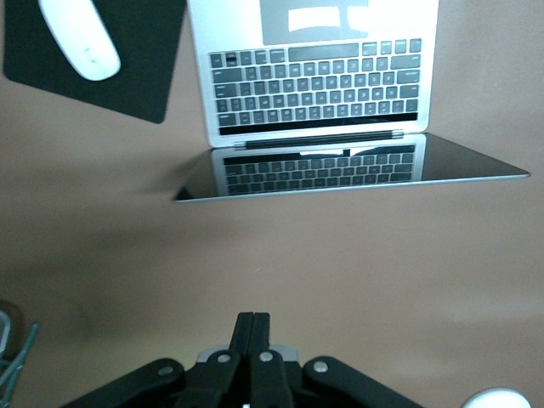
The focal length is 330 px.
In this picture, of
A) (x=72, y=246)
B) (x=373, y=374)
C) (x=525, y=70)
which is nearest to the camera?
(x=525, y=70)

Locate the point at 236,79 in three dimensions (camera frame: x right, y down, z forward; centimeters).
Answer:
(-4.9, -16.5, 42.4)

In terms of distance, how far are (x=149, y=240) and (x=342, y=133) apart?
0.330 meters

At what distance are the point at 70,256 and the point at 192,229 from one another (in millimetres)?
200

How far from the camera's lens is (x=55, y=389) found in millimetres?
613

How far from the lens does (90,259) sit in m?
0.518

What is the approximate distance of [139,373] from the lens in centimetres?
10.7

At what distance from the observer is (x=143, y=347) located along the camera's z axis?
582 mm

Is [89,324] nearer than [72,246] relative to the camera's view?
No

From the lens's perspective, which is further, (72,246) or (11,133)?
(72,246)

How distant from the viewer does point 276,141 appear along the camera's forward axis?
1.494 feet

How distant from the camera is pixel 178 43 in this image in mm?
413

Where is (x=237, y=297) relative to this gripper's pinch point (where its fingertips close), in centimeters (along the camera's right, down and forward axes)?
(-5.2, 8.9, 38.5)

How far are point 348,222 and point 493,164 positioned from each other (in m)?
0.232

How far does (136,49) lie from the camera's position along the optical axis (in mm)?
414

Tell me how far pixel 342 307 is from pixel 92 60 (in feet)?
1.685

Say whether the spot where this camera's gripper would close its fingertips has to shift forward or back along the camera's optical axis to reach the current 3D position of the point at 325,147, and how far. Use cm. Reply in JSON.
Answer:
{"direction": "forward", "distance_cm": 25.8}

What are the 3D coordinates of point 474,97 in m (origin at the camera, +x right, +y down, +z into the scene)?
(0.273, -0.151, 0.446)

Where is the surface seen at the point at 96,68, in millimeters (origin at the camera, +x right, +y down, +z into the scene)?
(-221, -173, 405)

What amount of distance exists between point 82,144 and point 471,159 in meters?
0.482

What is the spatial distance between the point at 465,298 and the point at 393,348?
6.06 inches

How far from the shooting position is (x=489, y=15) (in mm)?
411

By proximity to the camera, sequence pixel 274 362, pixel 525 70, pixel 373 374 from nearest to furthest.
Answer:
pixel 274 362, pixel 525 70, pixel 373 374

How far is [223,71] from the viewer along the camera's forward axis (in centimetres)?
42.0

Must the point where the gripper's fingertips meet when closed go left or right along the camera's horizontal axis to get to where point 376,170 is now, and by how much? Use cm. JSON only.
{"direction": "right", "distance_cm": 10.8}

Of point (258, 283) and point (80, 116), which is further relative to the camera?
point (258, 283)

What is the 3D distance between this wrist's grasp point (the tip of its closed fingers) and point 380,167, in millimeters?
221
